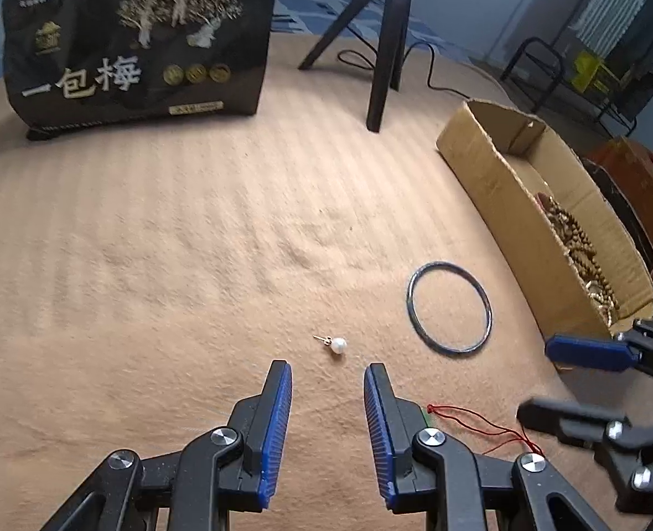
Which is farther from the spot the photo was taken from, the point at (445, 284) or the point at (428, 154)?

the point at (428, 154)

Which lies at the greater depth: the point at (454, 323) or the point at (152, 434)?

the point at (454, 323)

How much more remote from the camera is the point at (319, 243) than the point at (199, 302)? In cm, please.

4.3cm

In this image, is the point at (349, 220) over 16cm away from the camera?

yes

